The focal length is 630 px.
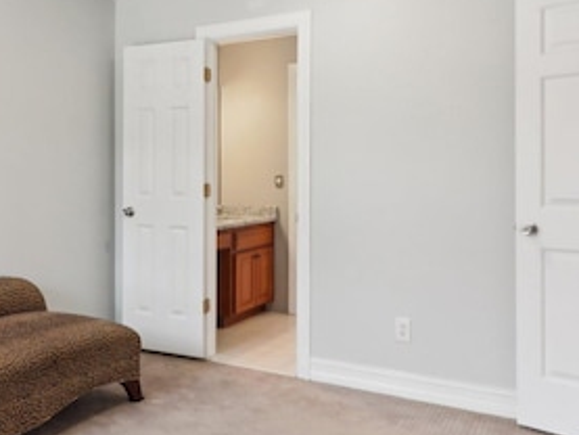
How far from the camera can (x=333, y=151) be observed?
366cm

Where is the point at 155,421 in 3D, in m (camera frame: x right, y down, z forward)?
(-0.64, 0.97, 2.96)

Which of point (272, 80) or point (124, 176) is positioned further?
point (272, 80)

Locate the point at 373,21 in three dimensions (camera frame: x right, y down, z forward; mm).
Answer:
(430, -1065, 3526)

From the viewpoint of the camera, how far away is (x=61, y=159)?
3.84 m

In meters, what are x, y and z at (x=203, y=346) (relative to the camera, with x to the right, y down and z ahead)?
(-0.56, 0.82, 4.02)

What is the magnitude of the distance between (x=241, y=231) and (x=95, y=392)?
196cm

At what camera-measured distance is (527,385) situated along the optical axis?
3.15 metres

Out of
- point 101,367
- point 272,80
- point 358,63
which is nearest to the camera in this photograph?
point 101,367

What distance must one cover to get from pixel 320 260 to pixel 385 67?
1120mm

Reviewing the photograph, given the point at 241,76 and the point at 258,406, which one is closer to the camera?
the point at 258,406

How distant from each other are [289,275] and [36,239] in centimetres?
251

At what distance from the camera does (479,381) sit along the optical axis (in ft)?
11.1

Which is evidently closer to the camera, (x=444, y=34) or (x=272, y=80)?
(x=444, y=34)

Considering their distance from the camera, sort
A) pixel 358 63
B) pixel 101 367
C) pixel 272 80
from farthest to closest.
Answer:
pixel 272 80
pixel 358 63
pixel 101 367

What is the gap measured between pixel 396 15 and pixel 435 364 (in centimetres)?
184

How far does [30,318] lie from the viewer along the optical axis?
120 inches

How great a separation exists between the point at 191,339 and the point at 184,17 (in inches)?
82.1

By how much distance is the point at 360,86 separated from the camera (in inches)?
141

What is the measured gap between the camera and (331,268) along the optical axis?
3702 mm

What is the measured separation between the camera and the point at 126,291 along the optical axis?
165 inches

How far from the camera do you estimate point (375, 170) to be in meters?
3.57

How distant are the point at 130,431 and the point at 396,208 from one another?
70.3 inches
